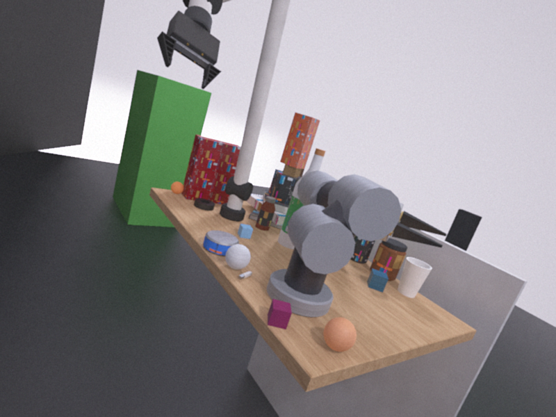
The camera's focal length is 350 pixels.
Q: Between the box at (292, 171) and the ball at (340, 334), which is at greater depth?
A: The box
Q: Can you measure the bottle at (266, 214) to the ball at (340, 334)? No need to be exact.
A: 57 centimeters
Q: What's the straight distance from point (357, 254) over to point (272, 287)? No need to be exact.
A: 46 centimeters
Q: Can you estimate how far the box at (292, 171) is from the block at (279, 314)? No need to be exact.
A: 69 centimeters
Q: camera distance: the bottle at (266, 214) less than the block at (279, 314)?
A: No
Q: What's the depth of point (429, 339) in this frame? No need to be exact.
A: 75 centimeters
